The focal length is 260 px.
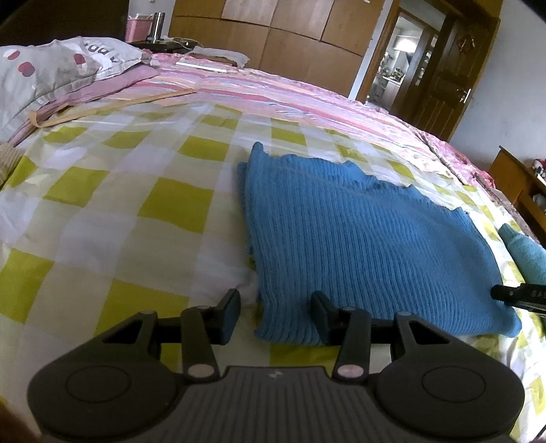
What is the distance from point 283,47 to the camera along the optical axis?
1.731 meters

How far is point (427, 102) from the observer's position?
2368 mm

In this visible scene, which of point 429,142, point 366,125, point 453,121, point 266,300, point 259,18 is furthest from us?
point 453,121

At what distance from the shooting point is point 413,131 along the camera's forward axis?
3.198 feet

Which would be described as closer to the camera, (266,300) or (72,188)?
(266,300)

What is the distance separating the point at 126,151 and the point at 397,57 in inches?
218.53

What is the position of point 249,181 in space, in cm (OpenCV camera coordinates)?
(-2.4, -5.2, 23.3)

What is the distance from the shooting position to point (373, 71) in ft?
7.463

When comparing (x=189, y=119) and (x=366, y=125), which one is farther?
(x=366, y=125)

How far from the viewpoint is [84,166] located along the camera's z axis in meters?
0.216

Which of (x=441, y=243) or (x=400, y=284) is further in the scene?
(x=441, y=243)

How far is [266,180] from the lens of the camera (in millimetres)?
240

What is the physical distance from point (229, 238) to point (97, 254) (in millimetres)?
108

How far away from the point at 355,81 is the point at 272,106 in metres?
2.060

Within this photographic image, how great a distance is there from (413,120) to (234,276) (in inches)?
138.74

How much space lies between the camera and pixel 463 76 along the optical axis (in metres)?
1.701

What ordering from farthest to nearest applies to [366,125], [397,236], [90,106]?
[366,125] → [90,106] → [397,236]

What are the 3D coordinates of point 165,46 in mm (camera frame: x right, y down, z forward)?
(-567, -988, 951)

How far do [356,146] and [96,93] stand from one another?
0.592 meters

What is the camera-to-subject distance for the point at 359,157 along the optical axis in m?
0.426

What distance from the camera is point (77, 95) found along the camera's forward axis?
349mm

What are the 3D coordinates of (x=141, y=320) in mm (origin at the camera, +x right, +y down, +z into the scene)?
(-50, 32, 83)

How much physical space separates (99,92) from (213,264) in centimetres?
55.7
